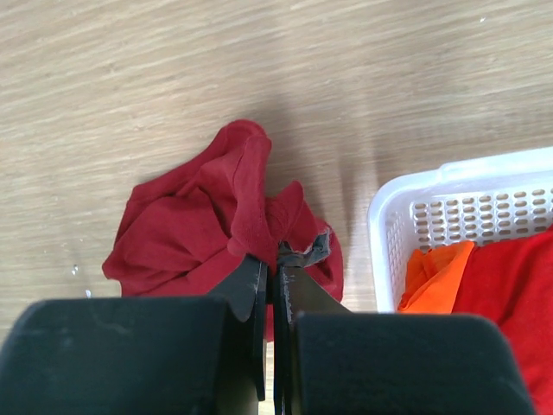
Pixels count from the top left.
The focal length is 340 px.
**Question:** The surface at <70, 285> or the surface at <125, 23>: which one is farther away from the camera?
**Answer:** The surface at <70, 285>

**Question:** which one is more distant the bunched maroon t-shirt seen at <191, 225> or the basket seen at <432, 185>
**Answer:** The bunched maroon t-shirt

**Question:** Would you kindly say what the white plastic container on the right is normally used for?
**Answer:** It is normally used for holding and storing items.

**Question:** How far back from the lens is the surface at <484, 98>?
**Answer:** 13.2 inches

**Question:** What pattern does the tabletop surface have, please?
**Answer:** Wood grain

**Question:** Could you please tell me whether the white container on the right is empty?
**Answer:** No, it has fabric in it.

